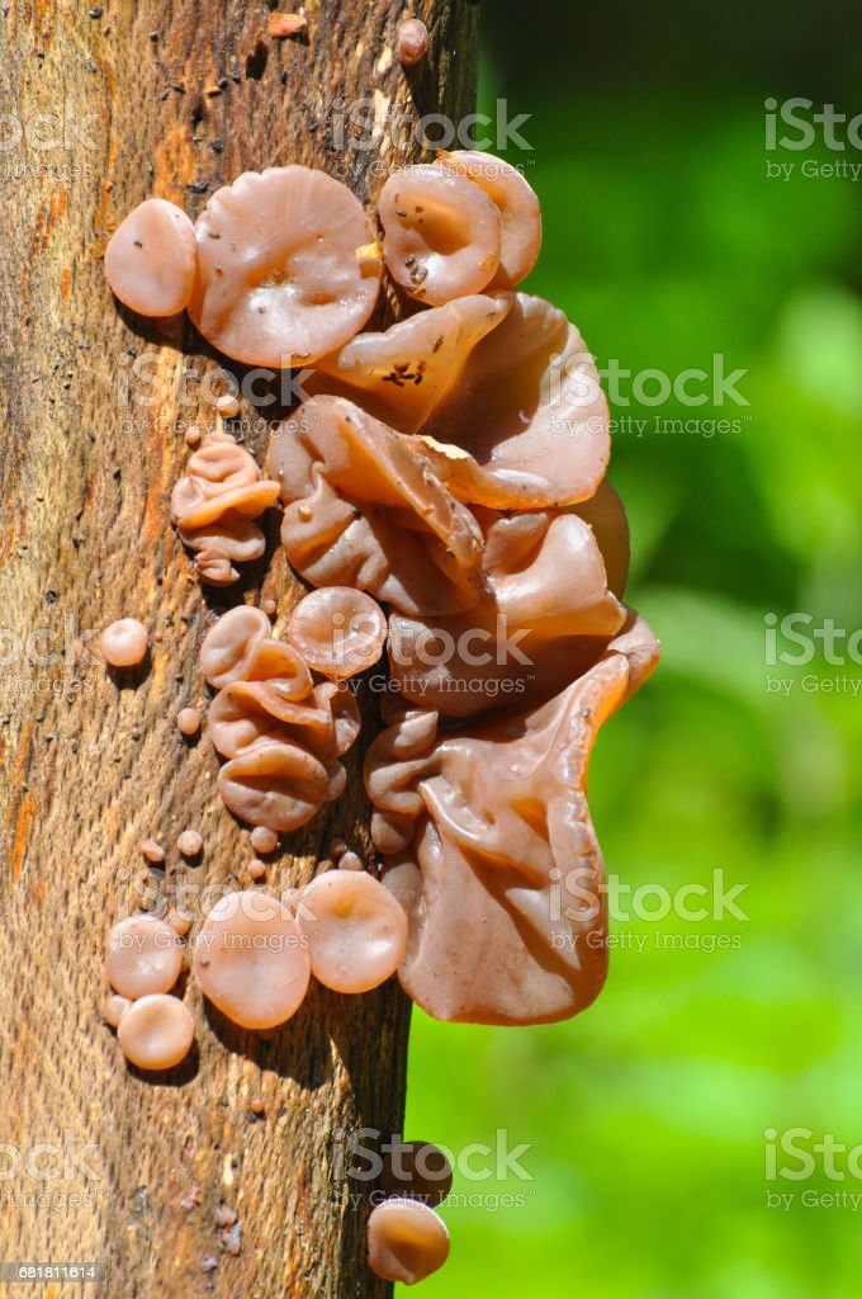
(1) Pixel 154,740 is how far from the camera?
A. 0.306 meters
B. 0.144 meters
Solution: A.
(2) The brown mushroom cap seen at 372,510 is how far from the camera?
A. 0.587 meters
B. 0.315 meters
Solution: B.
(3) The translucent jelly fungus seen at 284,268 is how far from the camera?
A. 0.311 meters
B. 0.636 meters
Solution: A.
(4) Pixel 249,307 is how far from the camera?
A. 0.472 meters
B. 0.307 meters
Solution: B.
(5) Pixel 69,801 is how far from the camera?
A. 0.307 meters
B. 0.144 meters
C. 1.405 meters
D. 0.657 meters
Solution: A.
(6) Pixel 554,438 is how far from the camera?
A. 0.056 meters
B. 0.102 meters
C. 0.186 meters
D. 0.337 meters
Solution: D.
